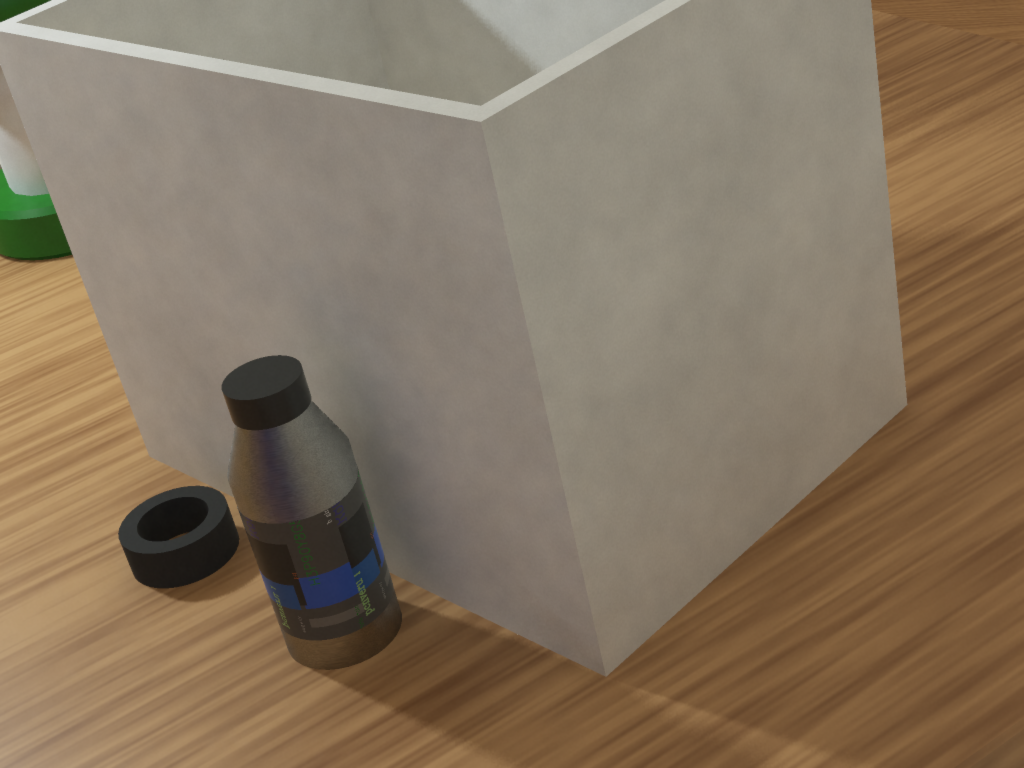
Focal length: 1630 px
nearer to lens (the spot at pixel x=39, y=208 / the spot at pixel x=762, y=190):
The spot at pixel x=762, y=190.
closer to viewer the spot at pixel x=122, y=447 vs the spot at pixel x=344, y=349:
The spot at pixel x=344, y=349.
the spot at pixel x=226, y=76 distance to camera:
569mm.
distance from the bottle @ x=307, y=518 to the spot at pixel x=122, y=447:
246mm.
